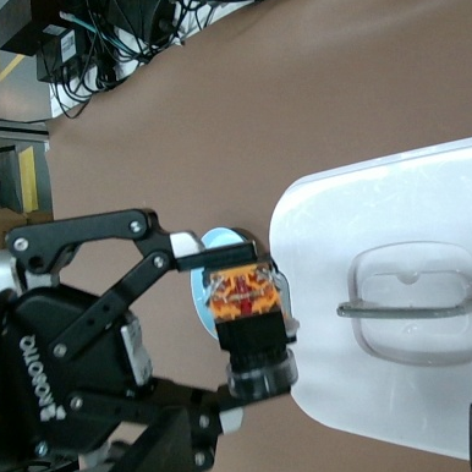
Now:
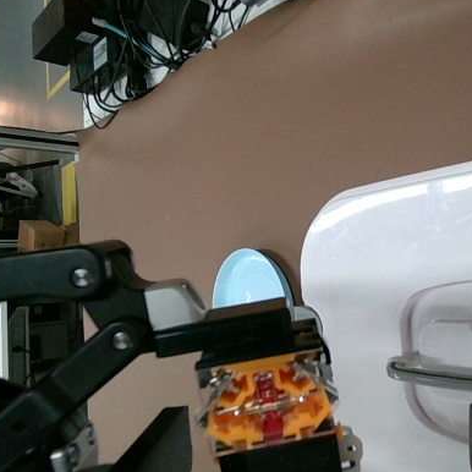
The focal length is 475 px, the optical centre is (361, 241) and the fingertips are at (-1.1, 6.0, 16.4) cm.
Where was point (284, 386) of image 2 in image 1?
[251, 284]
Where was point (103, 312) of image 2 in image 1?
[147, 246]
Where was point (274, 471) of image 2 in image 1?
[247, 331]
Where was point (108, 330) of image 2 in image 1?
[150, 256]
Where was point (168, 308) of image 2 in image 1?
[183, 244]
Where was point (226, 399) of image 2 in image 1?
[219, 292]
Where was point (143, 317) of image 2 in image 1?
[169, 250]
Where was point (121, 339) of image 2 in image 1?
[158, 261]
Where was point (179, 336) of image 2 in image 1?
[190, 260]
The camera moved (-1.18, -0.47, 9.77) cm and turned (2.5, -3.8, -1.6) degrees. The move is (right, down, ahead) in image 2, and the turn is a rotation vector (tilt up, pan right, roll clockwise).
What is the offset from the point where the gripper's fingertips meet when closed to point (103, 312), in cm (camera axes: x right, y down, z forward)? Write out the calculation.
Match in image 1: (147, 246)
Lens distortion: small
Corrected for the turn = (147, 246) rotated by (-2.5, 3.8, 1.6) degrees = (183, 261)
Shift in x = 183 - 103 = 80 px
Pixels from centre = 183 - 361 = -178 px
Depth = (focal length × move right - pixels from centre × move ahead) / shift = (475 × (-1.18) - (-178) × 9.77) / 80 = (-560.5 - (-1739.06)) / 80 = 1178.56 / 80 = 14.7 cm
Right of the camera = (x - centre x) × depth / focal length = (103 - 361) × 14.7 / 475 = -8.0 cm
Down from the camera = (y - centre y) × depth / focal length = (312 - 241) × 14.7 / 475 = 2.2 cm
From the fingertips = (right, down, depth) - fingertips = (-8.0, 2.2, 14.7) - (-1.1, 6.0, 16.4) = (-6.9, -3.8, -1.7) cm
Between the fingers? no
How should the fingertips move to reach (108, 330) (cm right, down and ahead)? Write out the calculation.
Match in image 1: (150, 256)
Lens distortion: small
Corrected for the turn = (150, 256) rotated by (-2.5, 3.8, 1.6) degrees = (186, 271)
Shift in x = 186 - 108 = 78 px
Pixels from centre = 186 - 361 = -175 px
Depth = (focal length × move right - pixels from centre × move ahead) / shift = (475 × (-1.18) - (-175) × 9.77) / 78 = (-560.5 - (-1709.75)) / 78 = 1149.25 / 78 = 14.7 cm
Right of the camera = (x - centre x) × depth / focal length = (108 - 361) × 14.7 / 475 = -7.8 cm
Down from the camera = (y - centre y) × depth / focal length = (330 - 241) × 14.7 / 475 = 2.8 cm
From the fingertips = (right, down, depth) - fingertips = (-7.8, 2.8, 14.7) - (-1.1, 6.0, 16.4) = (-6.7, -3.2, -1.7) cm
Between the fingers? no
